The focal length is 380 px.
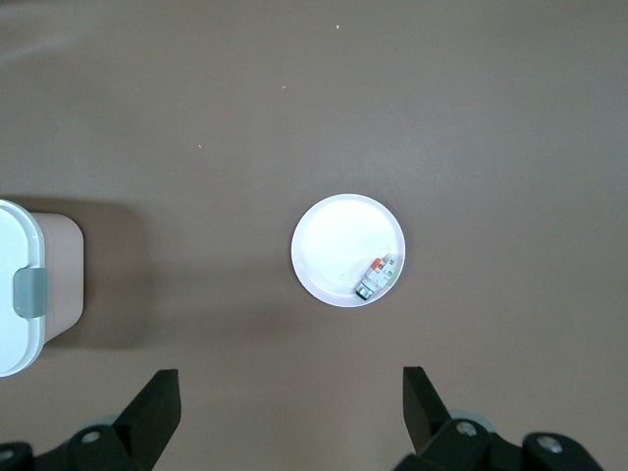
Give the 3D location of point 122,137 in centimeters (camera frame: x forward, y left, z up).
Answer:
(62.5, 32.2, 16.5)

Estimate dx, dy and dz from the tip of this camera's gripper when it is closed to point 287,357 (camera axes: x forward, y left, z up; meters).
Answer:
(0.484, 0.037, -0.146)

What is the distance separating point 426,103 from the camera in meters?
0.613

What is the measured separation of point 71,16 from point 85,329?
520 millimetres

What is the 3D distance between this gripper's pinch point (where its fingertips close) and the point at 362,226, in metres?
0.476

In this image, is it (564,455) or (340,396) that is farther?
(340,396)

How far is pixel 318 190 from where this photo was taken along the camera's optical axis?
627 millimetres

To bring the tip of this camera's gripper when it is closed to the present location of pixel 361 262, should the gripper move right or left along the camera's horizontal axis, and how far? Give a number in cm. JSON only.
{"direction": "right", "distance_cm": 8.6}

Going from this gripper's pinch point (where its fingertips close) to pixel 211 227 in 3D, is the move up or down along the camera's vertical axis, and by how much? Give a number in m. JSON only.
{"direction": "up", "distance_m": 0.076}

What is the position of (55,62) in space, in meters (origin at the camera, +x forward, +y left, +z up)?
(0.618, 0.429, 0.287)

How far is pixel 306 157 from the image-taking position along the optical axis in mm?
623

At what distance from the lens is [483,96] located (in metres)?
0.611

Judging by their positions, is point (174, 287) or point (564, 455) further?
point (174, 287)

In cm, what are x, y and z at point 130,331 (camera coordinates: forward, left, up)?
(65.0, 31.9, -16.2)

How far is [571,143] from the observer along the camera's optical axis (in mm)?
614

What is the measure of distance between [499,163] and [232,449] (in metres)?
0.670

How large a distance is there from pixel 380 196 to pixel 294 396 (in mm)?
372

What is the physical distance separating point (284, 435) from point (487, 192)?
539mm

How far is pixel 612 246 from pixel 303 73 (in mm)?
585

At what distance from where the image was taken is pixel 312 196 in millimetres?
627

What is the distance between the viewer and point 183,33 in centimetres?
61.1

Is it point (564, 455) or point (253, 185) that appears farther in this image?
point (253, 185)

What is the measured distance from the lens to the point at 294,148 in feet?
2.041

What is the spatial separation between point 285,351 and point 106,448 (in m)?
0.567

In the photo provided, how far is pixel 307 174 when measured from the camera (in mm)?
625
